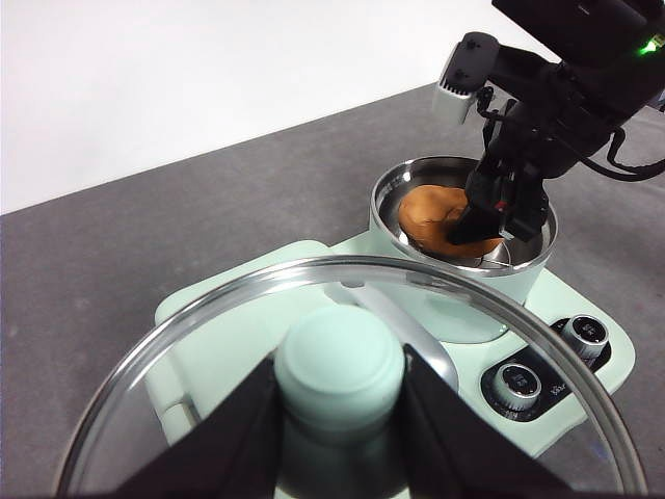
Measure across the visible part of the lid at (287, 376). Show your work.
True size ~ 15.4 cm
Edge pixels: (109, 376), (595, 376)
Size in the image = 595 - 109 = 486 px
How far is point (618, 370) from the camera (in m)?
0.395
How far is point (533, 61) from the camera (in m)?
0.320
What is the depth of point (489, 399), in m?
0.363
